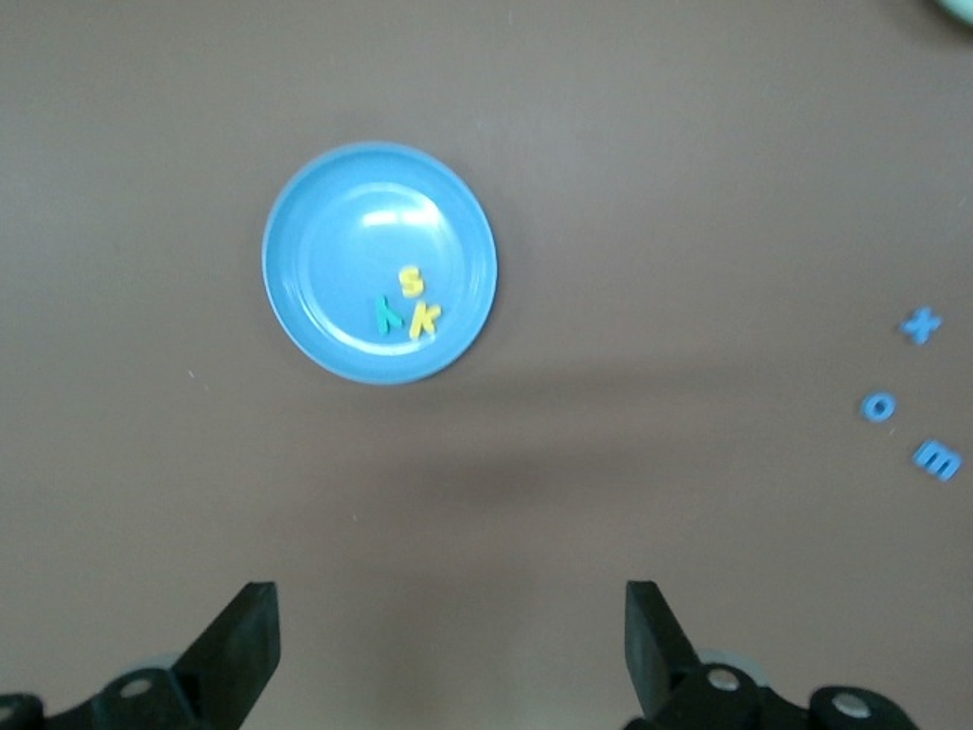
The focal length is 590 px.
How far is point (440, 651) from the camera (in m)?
0.59
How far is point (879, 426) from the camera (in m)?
0.53
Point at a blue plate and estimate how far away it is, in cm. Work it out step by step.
Position in the image: (380, 254)
Endpoints: (380, 143), (380, 384)
Size in the image = 384 - 143 = 241 px
Real size ≈ 19.9 cm
Depth = focal length × real size / size in the image = 590 × 19.9 / 241 = 48.7 cm
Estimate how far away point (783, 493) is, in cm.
54.6
